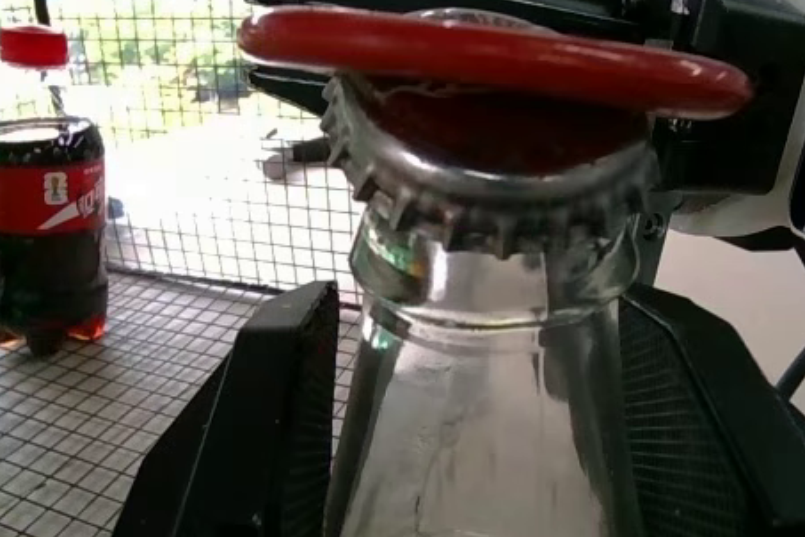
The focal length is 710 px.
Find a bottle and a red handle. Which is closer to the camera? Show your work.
Bottle: pixel (38, 201), depth ≈ 32.1 cm
Red handle: pixel (613, 75), depth ≈ 6.2 cm
Depths: 6.2 < 32.1
Answer: red handle
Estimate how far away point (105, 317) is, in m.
0.37
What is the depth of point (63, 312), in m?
0.35
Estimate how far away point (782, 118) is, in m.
0.12
